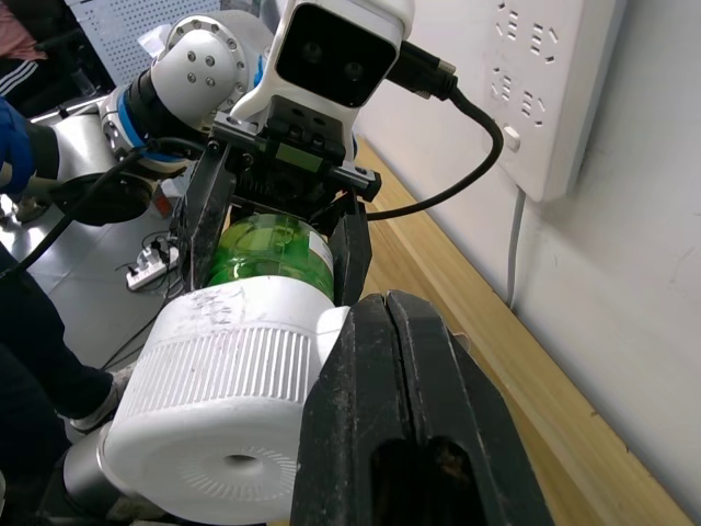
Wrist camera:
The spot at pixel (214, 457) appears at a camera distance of 0.095 meters.
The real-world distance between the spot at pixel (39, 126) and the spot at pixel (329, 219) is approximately 0.239 meters.
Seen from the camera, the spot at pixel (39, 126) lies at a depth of 0.288 meters.
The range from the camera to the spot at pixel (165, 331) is 0.103 meters.
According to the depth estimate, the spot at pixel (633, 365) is 0.328 meters from the camera.
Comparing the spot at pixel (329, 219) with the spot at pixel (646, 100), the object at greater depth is the spot at pixel (646, 100).
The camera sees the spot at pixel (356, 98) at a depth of 0.167 meters.
